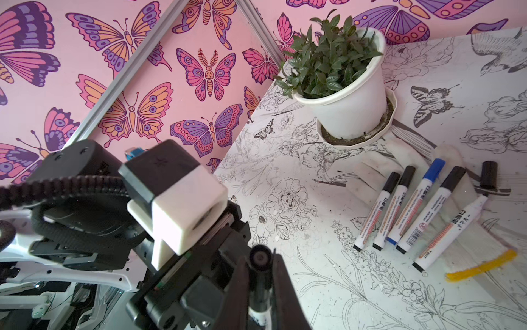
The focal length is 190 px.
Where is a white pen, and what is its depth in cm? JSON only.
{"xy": [398, 197], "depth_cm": 29.2}
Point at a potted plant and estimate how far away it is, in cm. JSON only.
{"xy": [333, 80], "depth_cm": 31.1}
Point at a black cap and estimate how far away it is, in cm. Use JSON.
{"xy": [458, 171], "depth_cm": 25.6}
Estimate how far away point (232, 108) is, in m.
0.767
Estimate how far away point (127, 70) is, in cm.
53.6
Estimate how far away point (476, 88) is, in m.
0.308
